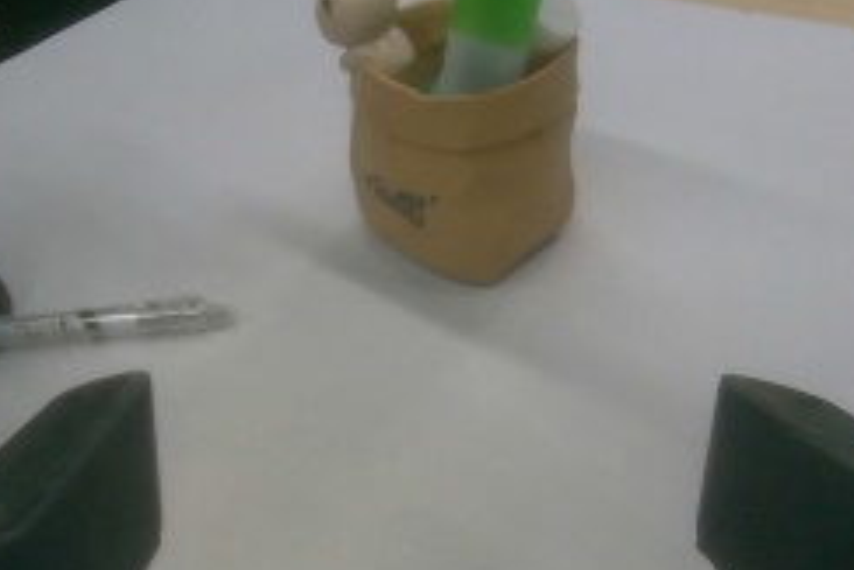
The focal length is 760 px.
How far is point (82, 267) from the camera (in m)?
0.333
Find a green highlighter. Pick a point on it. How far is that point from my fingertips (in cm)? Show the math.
Where the fingertips would meet: pixel (419, 408), depth ≈ 11.2 cm
Green highlighter: pixel (477, 71), depth ≈ 22.8 cm
Ahead = object depth − fingertip depth = 22.8 − 11.2 = 11.6 cm
Right of the fingertips ≈ 2.7 cm
Down from the fingertips ≈ -9.4 cm
Total distance = √(ahead² + right² + down²) = √(11.6² + 2.7² + (-9.4)²) = 15.2 cm
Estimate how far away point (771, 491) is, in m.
0.086
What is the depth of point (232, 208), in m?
0.344
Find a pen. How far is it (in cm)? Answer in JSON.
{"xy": [176, 316], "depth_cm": 29.1}
